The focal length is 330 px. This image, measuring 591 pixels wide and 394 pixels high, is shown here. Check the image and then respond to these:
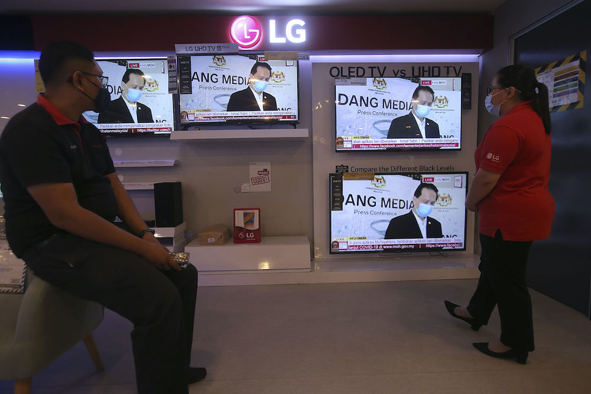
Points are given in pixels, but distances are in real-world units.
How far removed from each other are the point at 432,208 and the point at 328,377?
2174 mm

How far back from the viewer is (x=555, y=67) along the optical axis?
2627 millimetres

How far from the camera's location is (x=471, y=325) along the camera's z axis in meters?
2.22

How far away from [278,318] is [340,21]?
2.85 meters

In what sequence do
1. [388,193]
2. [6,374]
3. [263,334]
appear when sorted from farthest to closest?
[388,193] → [263,334] → [6,374]

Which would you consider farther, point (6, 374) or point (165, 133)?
point (165, 133)

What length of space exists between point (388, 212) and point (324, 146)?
3.06 ft

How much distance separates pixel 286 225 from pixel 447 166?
179 cm

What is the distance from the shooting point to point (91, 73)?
1.42 metres

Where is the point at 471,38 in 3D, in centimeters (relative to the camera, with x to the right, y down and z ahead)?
(179, -161, 337)

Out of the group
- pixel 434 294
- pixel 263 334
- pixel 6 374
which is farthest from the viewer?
pixel 434 294

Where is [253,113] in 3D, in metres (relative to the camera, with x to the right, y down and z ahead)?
(-0.41, -0.82, 3.24)

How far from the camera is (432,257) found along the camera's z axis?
11.4 ft

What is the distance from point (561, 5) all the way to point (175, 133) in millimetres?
3325

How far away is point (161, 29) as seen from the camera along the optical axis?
329 cm

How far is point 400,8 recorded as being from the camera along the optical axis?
3312mm

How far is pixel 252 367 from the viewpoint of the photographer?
6.03 feet

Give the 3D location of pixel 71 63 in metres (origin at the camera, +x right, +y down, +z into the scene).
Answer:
(-0.92, -0.55, 1.36)

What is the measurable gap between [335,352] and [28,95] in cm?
385

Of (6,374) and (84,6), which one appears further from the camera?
(84,6)

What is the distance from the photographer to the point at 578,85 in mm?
2430

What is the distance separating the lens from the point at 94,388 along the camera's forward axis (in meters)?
1.69

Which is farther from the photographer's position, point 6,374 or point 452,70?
point 452,70
